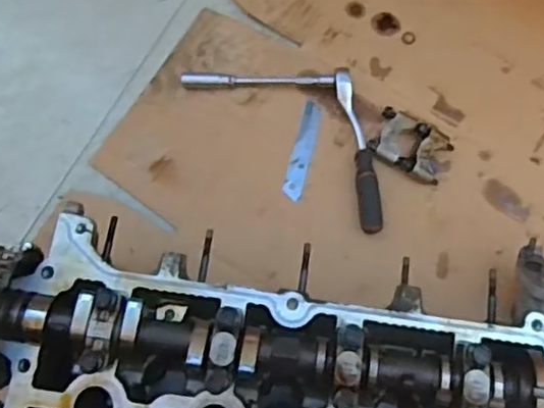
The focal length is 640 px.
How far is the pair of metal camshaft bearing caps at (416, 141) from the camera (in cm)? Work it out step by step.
Edge pixels: (375, 136), (446, 168)
Actual size across the view ≈ 7.0 cm
Size in pixels = √((446 − 375)² + (168 − 136)²) = 78 px
Distance = focal length × actual size / size in pixels = 640 × 7.0 / 78 = 57.4 cm
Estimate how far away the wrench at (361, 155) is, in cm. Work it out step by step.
Edge pixels: (344, 69), (374, 234)
Actual size across the view ≈ 15.2 cm
Size in pixels = √((374 − 344)² + (234 − 69)²) = 168 px
Distance = focal length × actual size / size in pixels = 640 × 15.2 / 168 = 57.9 cm
